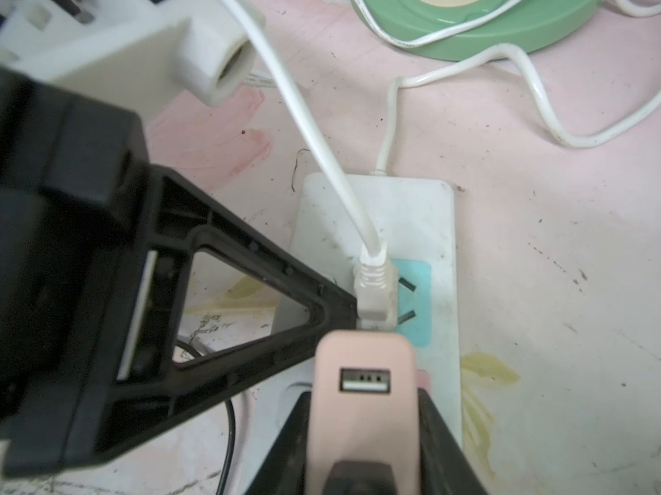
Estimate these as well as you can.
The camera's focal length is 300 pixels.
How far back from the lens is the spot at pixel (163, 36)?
3.6 inches
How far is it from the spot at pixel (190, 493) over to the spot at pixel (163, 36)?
6.4 inches
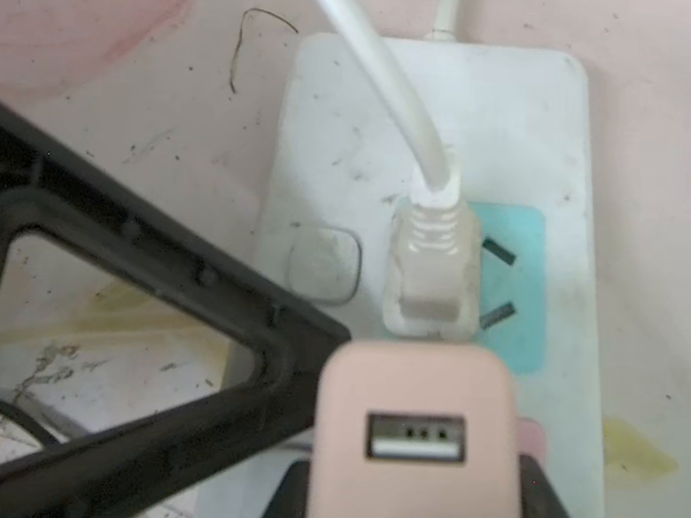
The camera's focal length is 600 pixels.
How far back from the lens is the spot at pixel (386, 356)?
3.2 inches
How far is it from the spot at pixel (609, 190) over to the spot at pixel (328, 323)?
3.5 inches
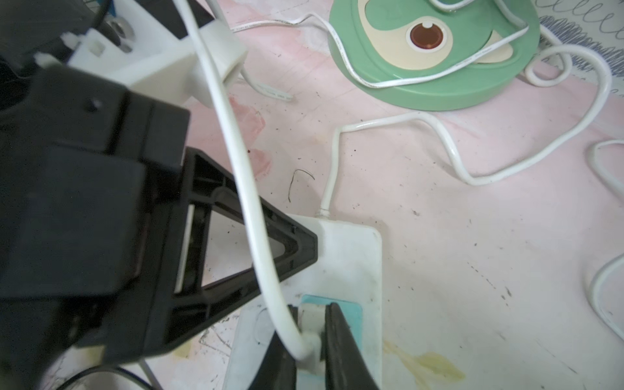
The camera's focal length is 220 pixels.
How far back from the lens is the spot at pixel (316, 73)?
9.6 inches
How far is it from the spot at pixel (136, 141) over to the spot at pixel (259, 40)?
10.2 inches
